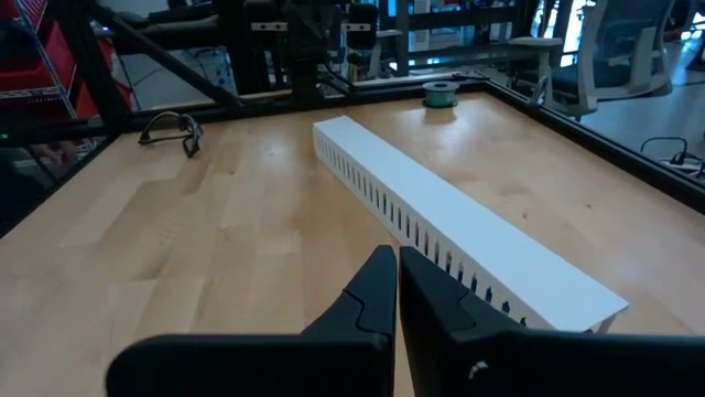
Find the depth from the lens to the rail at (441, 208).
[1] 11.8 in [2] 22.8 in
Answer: 1
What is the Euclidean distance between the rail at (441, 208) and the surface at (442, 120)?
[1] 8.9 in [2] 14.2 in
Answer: 2
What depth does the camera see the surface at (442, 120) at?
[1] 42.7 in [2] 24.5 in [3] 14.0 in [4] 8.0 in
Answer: 2
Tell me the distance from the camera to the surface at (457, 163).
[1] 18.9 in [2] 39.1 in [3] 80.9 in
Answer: 1
